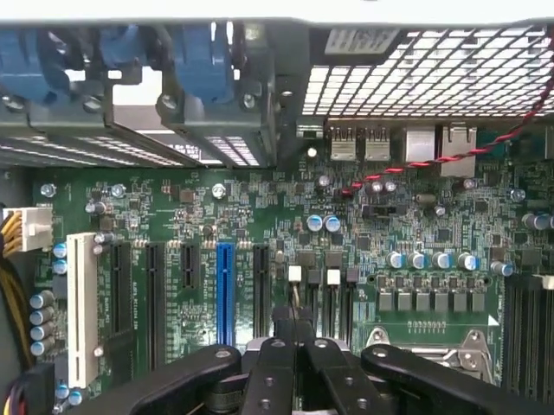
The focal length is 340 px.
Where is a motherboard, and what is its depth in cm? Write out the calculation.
Location: (401, 263)
Endpoints: (36, 277), (541, 264)
Span in the image = √((541 - 36)² + (277 - 264)²) = 505 px
Physical span ≈ 29.1 cm
Depth = focal length · physical span / span in the image = 340 · 29.1 / 505 = 19.6 cm
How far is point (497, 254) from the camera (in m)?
0.193
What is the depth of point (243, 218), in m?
0.197
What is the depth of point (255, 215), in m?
0.197
